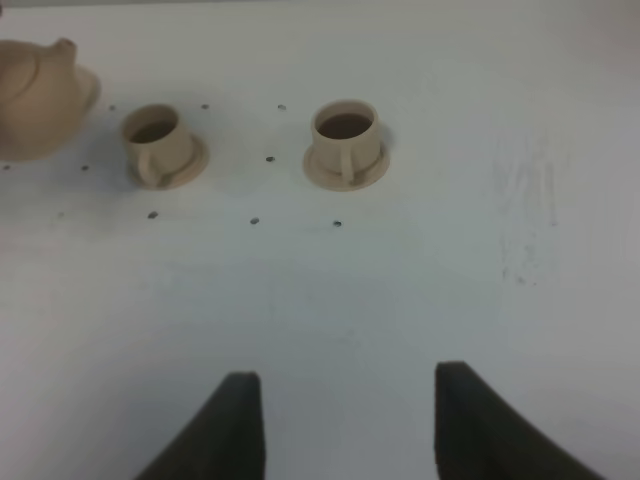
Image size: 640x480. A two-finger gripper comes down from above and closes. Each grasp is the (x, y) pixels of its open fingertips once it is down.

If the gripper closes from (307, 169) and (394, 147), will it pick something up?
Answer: Yes

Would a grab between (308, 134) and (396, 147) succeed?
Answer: Yes

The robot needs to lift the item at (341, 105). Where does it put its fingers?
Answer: [[302, 152], [393, 140]]

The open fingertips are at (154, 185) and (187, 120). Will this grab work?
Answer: Yes

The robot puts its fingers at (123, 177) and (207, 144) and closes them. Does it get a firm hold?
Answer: Yes

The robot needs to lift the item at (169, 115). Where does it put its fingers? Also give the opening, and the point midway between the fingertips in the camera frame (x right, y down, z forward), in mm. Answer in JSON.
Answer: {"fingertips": [[118, 166], [202, 135]], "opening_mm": 78, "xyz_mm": [-140, -83, 540]}

